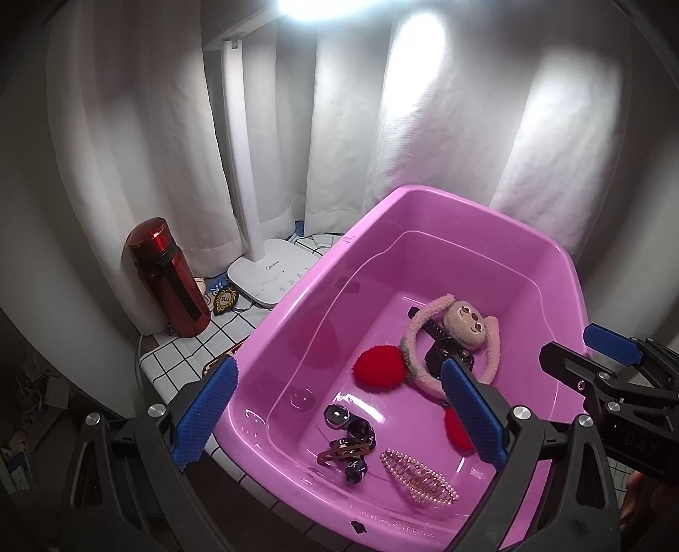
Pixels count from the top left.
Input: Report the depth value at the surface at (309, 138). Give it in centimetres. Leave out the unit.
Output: 45.0
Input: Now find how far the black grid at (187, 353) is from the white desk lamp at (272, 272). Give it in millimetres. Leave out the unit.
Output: 199
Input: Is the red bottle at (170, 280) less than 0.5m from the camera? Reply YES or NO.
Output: YES.
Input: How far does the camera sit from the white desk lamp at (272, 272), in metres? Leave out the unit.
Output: 0.441
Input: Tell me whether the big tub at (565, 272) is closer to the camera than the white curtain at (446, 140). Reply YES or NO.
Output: YES.
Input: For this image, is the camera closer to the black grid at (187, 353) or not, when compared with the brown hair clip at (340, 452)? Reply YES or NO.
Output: NO.
